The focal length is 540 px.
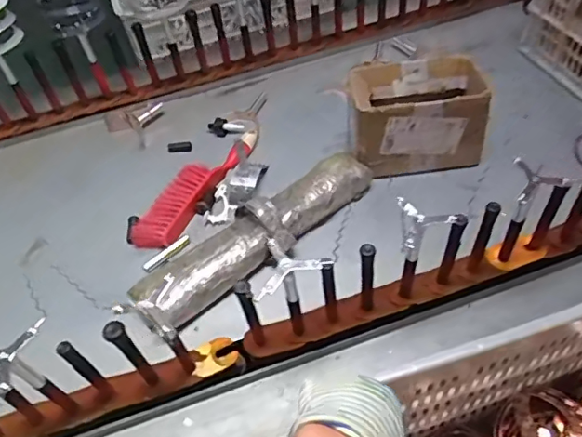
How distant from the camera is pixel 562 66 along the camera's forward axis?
906 millimetres

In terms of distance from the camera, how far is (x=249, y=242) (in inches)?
30.82

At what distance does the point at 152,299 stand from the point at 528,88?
0.75m

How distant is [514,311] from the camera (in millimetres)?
724

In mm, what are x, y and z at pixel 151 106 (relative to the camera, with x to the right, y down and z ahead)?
(-275, -220, 1054)

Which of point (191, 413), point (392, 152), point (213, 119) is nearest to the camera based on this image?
point (191, 413)

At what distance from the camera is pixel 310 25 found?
40.83 inches

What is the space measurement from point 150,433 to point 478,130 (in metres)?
0.62

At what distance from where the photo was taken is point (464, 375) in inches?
24.98

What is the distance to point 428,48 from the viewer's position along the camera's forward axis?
103.0 centimetres

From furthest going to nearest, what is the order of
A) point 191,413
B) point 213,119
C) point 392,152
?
point 213,119, point 392,152, point 191,413

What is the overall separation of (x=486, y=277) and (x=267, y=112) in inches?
20.25

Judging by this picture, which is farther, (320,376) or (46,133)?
(46,133)

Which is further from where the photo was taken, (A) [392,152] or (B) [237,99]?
(B) [237,99]

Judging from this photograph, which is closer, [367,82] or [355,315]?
[355,315]

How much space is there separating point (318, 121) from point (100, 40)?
419mm

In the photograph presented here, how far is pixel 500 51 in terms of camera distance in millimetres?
954

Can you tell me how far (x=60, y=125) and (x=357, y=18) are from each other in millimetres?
614

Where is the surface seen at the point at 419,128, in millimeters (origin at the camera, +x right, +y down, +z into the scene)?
(191, -133, 797)

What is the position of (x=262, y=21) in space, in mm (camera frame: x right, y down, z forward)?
(-54, -377, 1031)

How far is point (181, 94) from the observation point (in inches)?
41.67

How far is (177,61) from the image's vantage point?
40.37 inches

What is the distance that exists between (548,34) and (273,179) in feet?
1.85
